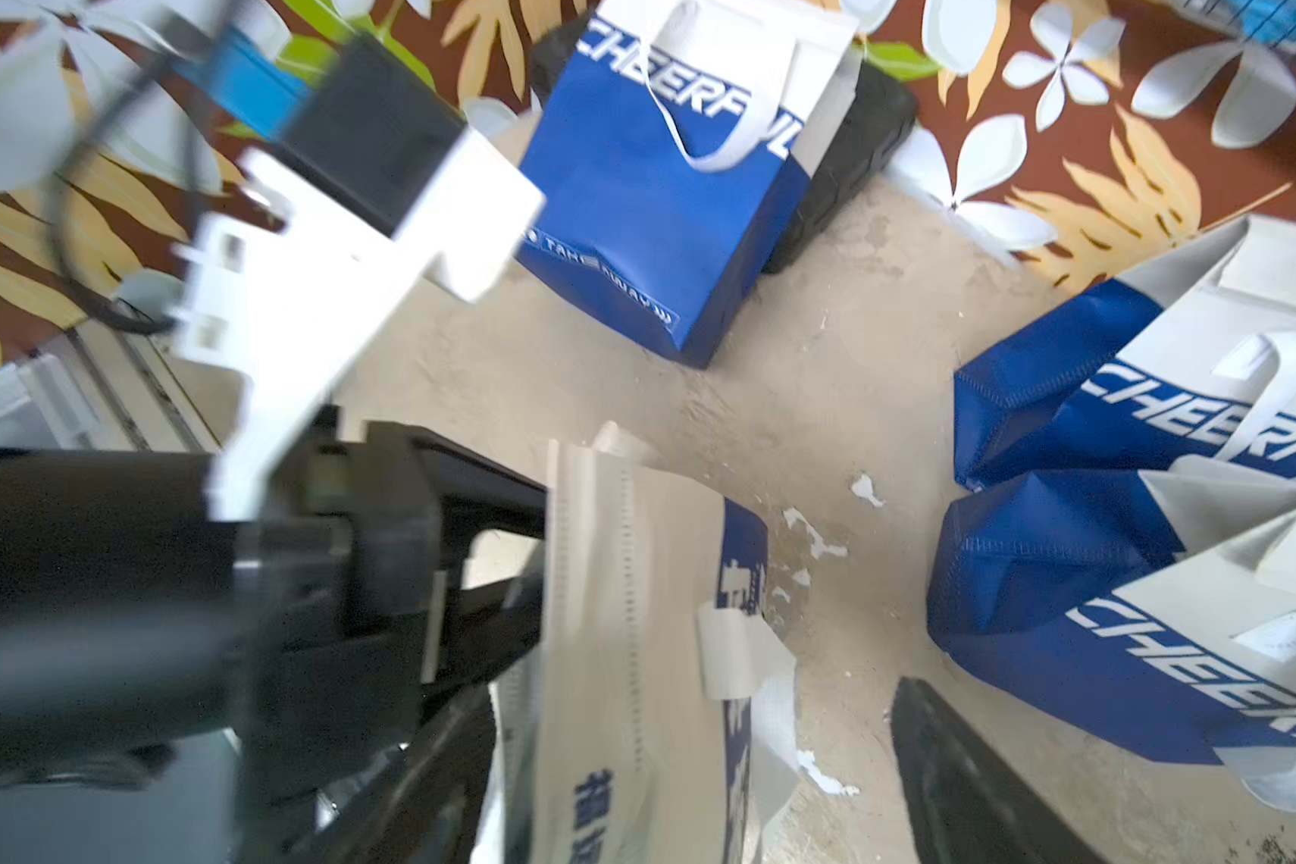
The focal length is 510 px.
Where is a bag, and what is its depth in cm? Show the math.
Location: (706, 82)
Edges: (557, 82), (794, 207)
Apparent size = √((794 - 557)² + (207 - 82)²) = 268 px
Actual size ≈ 21.6 cm
Depth = focal length × actual size / apparent size = 510 × 21.6 / 268 = 41.1 cm
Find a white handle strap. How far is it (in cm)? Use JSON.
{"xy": [772, 51], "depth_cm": 37.7}
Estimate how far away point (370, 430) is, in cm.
13.7
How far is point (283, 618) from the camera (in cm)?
8.3
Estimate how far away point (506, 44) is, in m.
0.600
